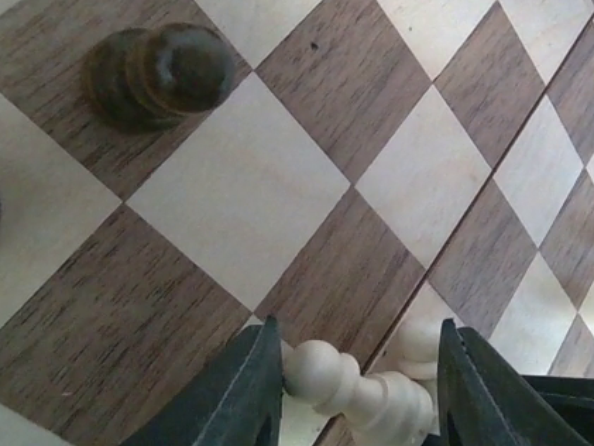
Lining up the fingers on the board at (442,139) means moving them 1.8 centimeters to the right and 2.3 centimeters up.
